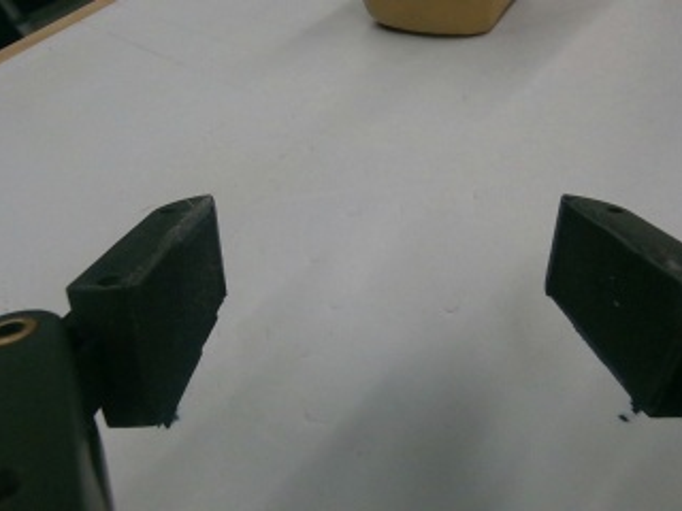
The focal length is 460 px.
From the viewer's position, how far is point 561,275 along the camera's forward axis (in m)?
0.099

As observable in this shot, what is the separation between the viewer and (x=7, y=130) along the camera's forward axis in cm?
27.6

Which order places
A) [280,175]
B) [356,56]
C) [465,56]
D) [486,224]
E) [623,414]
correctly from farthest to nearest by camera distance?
[356,56]
[465,56]
[280,175]
[486,224]
[623,414]

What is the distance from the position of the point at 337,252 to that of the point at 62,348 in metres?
0.103

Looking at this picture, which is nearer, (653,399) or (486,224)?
(653,399)

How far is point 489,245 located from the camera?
15.0 centimetres

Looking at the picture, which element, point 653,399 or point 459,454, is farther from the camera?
point 459,454

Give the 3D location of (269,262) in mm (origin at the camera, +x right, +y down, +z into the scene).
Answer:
(-25, 3, 167)

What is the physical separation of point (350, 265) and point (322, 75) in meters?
0.125

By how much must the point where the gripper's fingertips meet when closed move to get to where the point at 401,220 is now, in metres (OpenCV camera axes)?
(0.012, -0.008, 0.057)

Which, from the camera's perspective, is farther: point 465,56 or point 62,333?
point 465,56

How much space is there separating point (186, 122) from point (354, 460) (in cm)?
18.9

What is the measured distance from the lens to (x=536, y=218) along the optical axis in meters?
0.152

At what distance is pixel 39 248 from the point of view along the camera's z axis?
0.660ft

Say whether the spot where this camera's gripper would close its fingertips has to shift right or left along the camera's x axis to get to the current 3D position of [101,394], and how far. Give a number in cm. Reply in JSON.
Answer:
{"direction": "left", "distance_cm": 4.9}

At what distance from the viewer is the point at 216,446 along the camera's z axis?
130mm

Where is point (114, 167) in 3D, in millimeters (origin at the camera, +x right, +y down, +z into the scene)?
(-109, -43, 228)

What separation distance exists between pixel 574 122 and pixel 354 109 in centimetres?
9.4

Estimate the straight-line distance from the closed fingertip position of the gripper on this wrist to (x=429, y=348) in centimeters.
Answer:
4.3

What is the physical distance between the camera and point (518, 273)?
0.141m

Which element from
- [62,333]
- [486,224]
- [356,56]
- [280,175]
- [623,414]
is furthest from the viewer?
[356,56]

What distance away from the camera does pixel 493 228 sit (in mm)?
153

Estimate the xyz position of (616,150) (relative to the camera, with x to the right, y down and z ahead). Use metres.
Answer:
(0.100, -0.038, 0.162)

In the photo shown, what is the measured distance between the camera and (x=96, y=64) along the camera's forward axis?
30.8cm

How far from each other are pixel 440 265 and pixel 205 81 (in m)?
0.184

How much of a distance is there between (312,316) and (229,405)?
1.42 inches

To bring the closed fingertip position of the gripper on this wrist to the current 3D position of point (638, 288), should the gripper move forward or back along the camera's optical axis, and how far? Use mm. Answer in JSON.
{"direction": "back", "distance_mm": 31}
